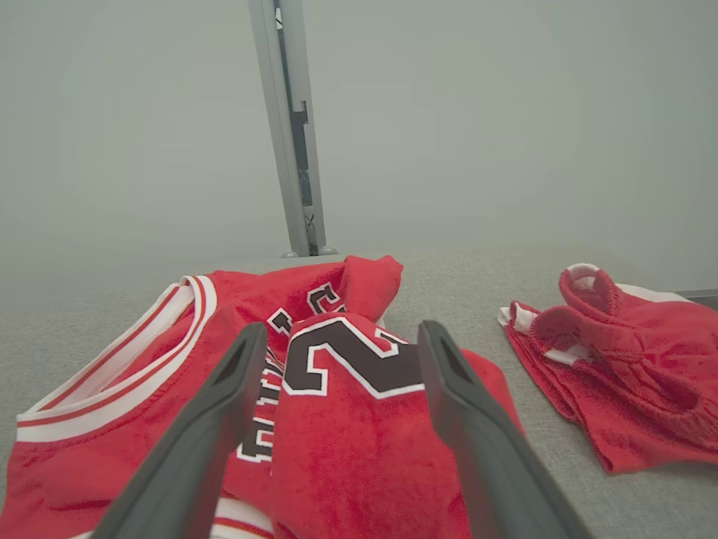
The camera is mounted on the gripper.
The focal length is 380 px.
Looking at this photo, what's the depth of the grey post at <291, 125>?
A) 133.6 cm
B) 46.1 cm
C) 93.7 cm
D) 65.7 cm
D

Looking at this photo, what's the depth of pixel <113, 523>?
A) 3.4 cm
B) 2.3 cm
C) 4.9 cm
C

Looking at this photo, what's the depth of pixel <506, 430>?
A) 6.9 cm
B) 4.4 cm
A

Looking at this photo, what's the depth of pixel <36, 237>?
A) 68.6 cm
B) 47.9 cm
C) 98.4 cm
A

Looking at this photo, what's the depth of pixel <443, 352>?
A) 4.7 cm
B) 2.4 cm
C) 9.1 cm
C

Looking at this photo, what's the depth of pixel <212, 304>?
A) 26.5 cm
B) 55.6 cm
A

Distance from the grey post at <291, 125> to pixel <113, 523>?
A) 34.3 cm
B) 48.1 cm
C) 24.5 cm
D) 67.4 cm
D

Which is nearest the camera out of pixel <141, 241> and pixel <206, 428>?
A) pixel <141, 241>
B) pixel <206, 428>
B

